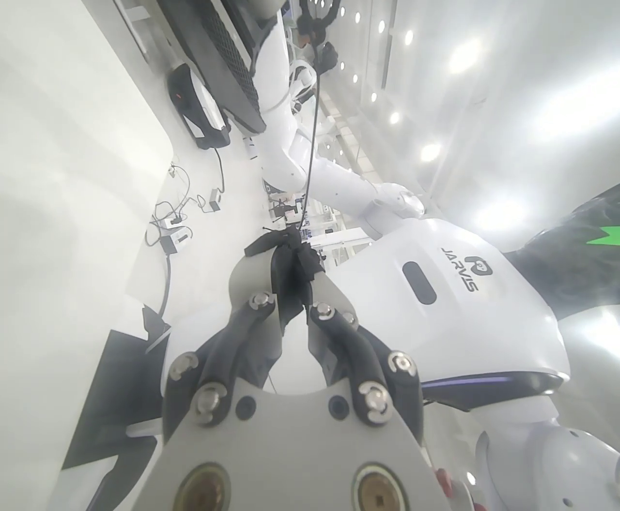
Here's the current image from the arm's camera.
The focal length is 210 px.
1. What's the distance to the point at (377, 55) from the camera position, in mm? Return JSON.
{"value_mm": 5154}
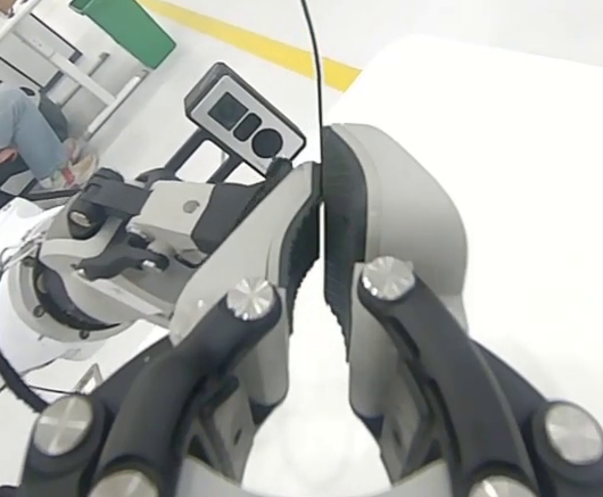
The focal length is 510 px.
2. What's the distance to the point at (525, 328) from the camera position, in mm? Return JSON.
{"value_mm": 364}
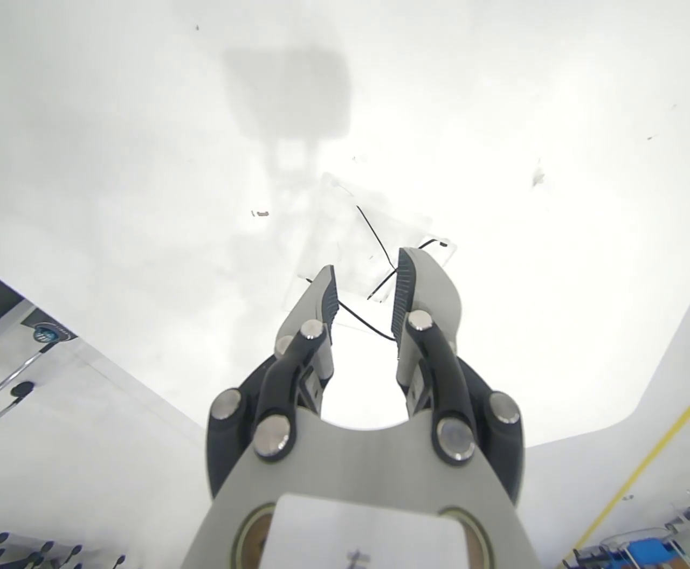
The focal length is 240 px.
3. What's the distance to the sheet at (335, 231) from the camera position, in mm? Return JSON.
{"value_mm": 189}
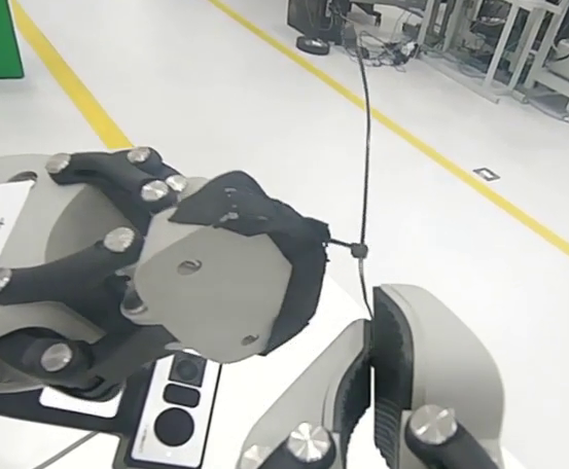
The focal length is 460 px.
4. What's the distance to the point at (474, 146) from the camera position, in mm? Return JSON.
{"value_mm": 2746}
